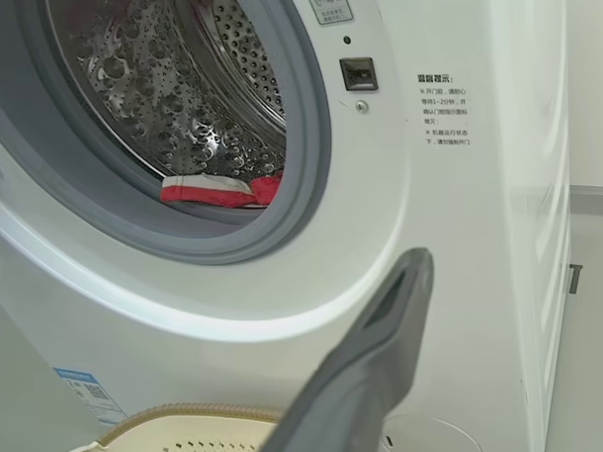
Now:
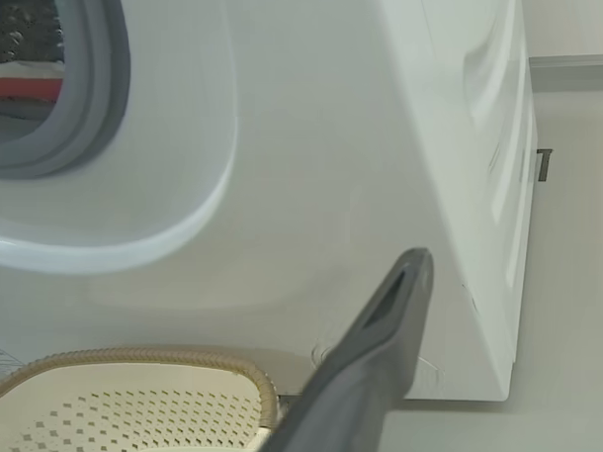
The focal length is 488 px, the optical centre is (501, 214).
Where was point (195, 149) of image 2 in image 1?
[345, 261]
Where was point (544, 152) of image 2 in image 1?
[575, 268]
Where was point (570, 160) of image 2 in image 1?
[598, 277]
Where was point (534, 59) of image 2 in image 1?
[574, 187]
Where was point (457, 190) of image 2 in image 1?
[527, 308]
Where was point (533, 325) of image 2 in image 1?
[559, 424]
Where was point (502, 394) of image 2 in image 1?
out of view
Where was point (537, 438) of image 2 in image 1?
out of view
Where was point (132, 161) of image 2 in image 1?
[293, 263]
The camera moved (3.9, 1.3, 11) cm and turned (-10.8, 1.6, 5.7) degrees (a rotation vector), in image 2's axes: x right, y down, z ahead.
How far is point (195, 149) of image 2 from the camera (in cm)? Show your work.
In image 1: (345, 261)
Lens distortion: small
Without the rotation = (345, 261) rotated by (10.8, -1.6, -5.7) degrees = (331, 185)
Disparity in x = 331 - 195 = 136 px
Pixels from centre = 331 - 501 = -170 px
Depth = (focal length · move right - pixels from centre · move ahead) / disparity = (488 · 3.9 - (-170) · 11) / 136 = (1903.2 - (-1870)) / 136 = 3773.2 / 136 = 27.7 cm
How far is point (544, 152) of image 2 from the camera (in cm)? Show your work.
In image 1: (575, 268)
Lens distortion: small
Without the rotation = (575, 268) rotated by (10.8, -1.6, -5.7) degrees = (561, 169)
Disparity in x = 561 - 544 = 17 px
Pixels from centre = 561 - 501 = 60 px
Depth = (focal length · move right - pixels from centre · move ahead) / disparity = (488 · 3.9 - 60 · 11) / 17 = (1903.2 - 660) / 17 = 1243.2 / 17 = 73.1 cm
